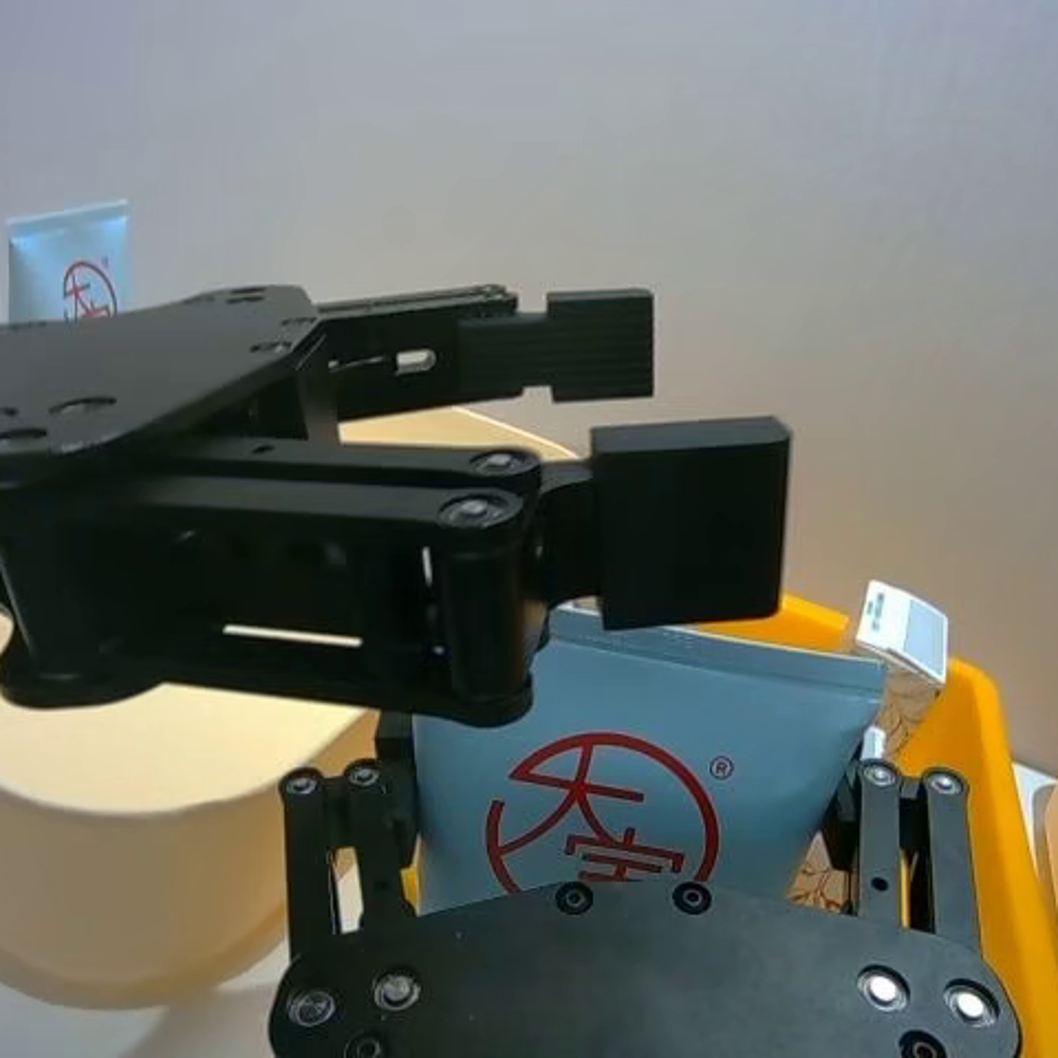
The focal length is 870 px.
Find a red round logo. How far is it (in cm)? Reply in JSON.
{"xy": [594, 825], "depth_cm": 13.2}
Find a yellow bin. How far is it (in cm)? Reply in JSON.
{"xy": [962, 737], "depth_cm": 36.7}
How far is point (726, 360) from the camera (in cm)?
45.4
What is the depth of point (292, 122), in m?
0.499
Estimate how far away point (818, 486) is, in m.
0.458
